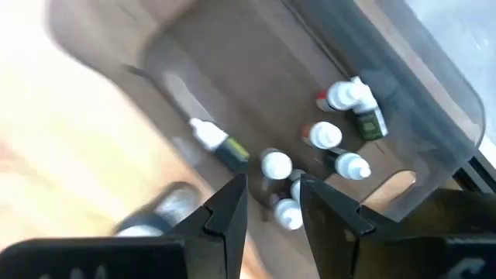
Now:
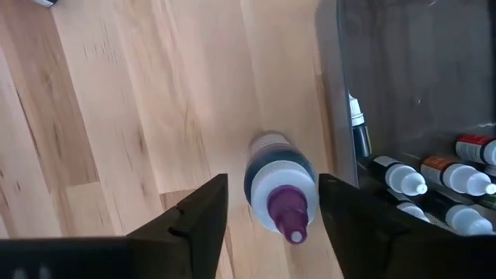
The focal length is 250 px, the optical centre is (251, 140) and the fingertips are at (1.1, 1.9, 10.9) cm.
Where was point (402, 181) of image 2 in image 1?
[275, 167]
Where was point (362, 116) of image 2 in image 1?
[223, 132]
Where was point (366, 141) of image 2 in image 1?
[235, 151]
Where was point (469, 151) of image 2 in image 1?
[325, 105]
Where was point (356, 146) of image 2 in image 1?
[230, 159]
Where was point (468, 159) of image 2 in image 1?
[329, 111]
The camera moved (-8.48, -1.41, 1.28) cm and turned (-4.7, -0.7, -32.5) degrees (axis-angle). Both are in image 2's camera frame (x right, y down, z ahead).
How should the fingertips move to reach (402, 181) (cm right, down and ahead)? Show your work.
Match in image 1: (275, 167)
Lens distortion: small
Corrected for the turn = (275, 167) rotated by (4.7, 0.7, 32.5) degrees = (265, 157)
Shift in x = 265 - 402 = -137 px
Pixels from centre = 265 - 251 = 14 px
Depth = (focal length · move right - pixels from centre · move ahead) / shift = (250 · (-8.48) - 14 · 1.28) / (-137) = (-2120 - 17.92) / (-137) = -2137.92 / (-137) = 15.6 cm
Right of the camera = (x - centre x) · depth / focal length = (402 - 251) · 15.6 / 250 = 9.4 cm
Down from the camera = (y - centre y) · depth / focal length = (181 - 140) · 15.6 / 250 = 2.6 cm
Offset = (right, down, depth) - fingertips = (9.4, 2.6, 15.6) - (1.1, 1.9, 10.9) = (8.3, 0.7, 4.7) cm
Is that point where the fingertips would close? no
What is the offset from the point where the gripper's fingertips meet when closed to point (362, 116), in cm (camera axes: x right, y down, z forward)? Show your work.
Match in image 1: (223, 132)
Lens distortion: small
Corrected for the turn = (223, 132) rotated by (4.7, 0.7, 32.5) degrees = (240, 99)
Shift in x = 240 - 362 = -122 px
Pixels from centre = 240 - 251 = -11 px
Depth = (focal length · move right - pixels from centre · move ahead) / shift = (250 · (-8.48) - (-11) · 1.28) / (-122) = (-2120 - (-14.08)) / (-122) = -2105.92 / (-122) = 17.3 cm
Right of the camera = (x - centre x) · depth / focal length = (362 - 251) · 17.3 / 250 = 7.7 cm
Down from the camera = (y - centre y) · depth / focal length = (116 - 140) · 17.3 / 250 = -1.7 cm
Offset = (right, down, depth) - fingertips = (7.7, -1.7, 17.3) - (1.1, 1.9, 10.9) = (6.6, -3.6, 6.4) cm
Is that point where the fingertips would close? no
